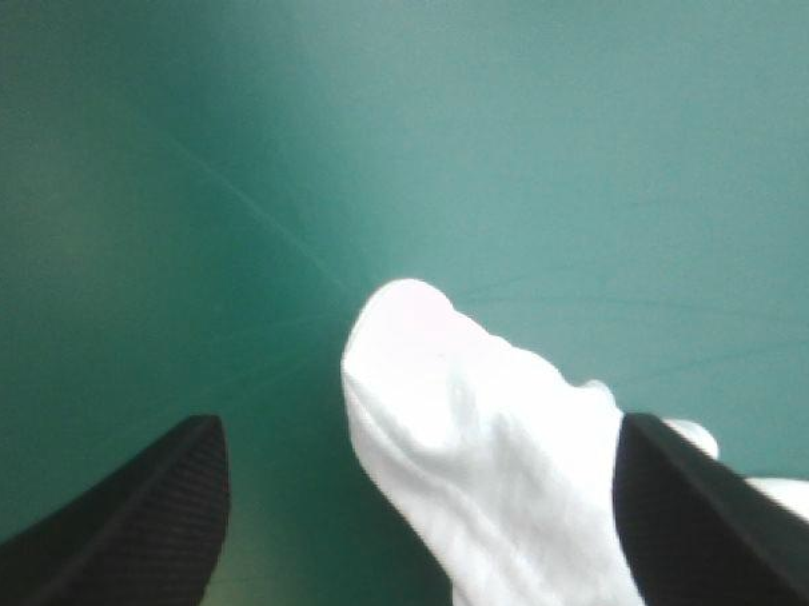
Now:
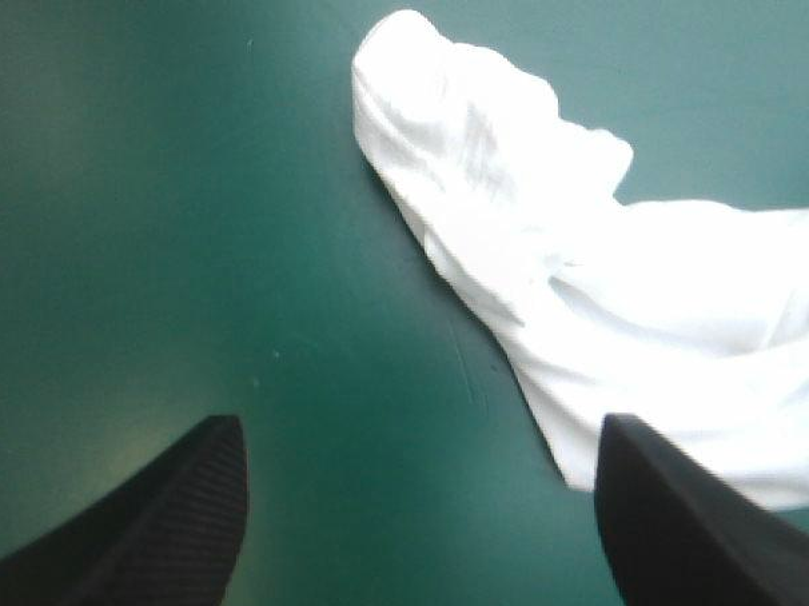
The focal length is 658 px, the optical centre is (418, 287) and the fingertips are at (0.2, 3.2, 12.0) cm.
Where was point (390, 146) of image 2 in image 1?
[398, 470]
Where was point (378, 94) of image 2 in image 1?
[379, 407]
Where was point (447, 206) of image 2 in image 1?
[483, 558]
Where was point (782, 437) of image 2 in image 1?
out of view
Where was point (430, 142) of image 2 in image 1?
[450, 472]
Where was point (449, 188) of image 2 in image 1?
[481, 532]
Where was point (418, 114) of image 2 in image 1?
[432, 432]
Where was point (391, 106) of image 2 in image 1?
[397, 423]
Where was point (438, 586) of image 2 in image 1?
out of view
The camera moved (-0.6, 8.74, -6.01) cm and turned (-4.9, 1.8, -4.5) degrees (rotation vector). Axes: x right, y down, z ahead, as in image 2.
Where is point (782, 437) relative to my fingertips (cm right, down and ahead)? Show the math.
In image 1: out of view, so can't triangulate
Depth by eye ≈ 26.7 cm
Right of the camera ≈ 14.6 cm
Down from the camera ≈ 6.0 cm
Offset = (right, down, depth) - fingertips = (14.6, 6.0, 26.7) - (0.2, 3.2, 12.0) = (14.4, 2.8, 14.7) cm
Between the fingers? no
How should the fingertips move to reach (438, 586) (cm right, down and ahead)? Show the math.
In image 1: out of view, so can't triangulate
Depth by eye ≈ 26.5 cm
Right of the camera = (x - centre x) * depth / focal length = (438 - 418) * 26.5 / 658 = 0.8 cm
Down from the camera = (y - centre y) * depth / focal length = (586 - 287) * 26.5 / 658 = 12.0 cm
Offset = (right, down, depth) - fingertips = (0.8, 12.0, 26.5) - (0.2, 3.2, 12.0) = (0.6, 8.8, 14.5) cm
Between the fingers? no
